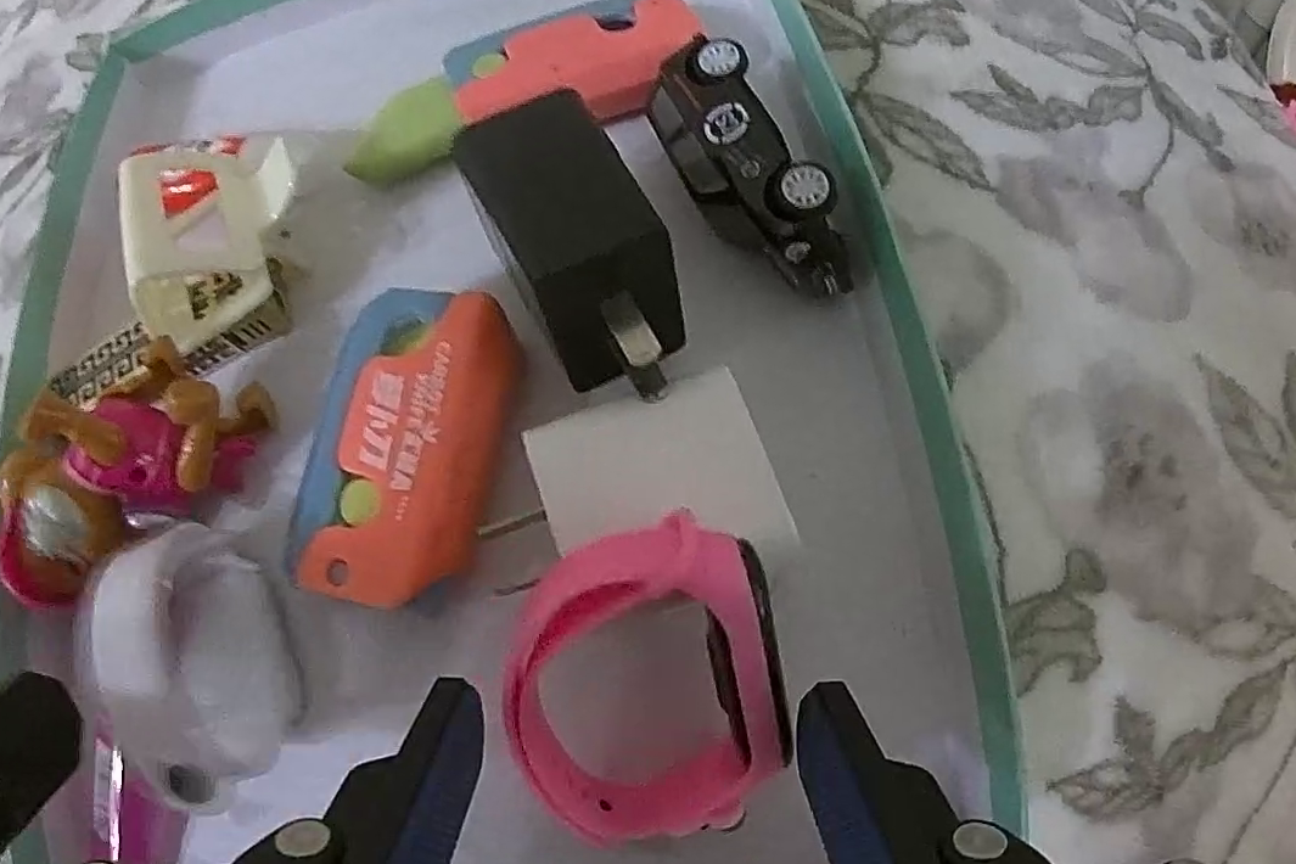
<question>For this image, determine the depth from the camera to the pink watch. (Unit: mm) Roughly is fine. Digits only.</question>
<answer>118</answer>
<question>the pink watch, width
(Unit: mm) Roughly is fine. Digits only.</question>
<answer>47</answer>
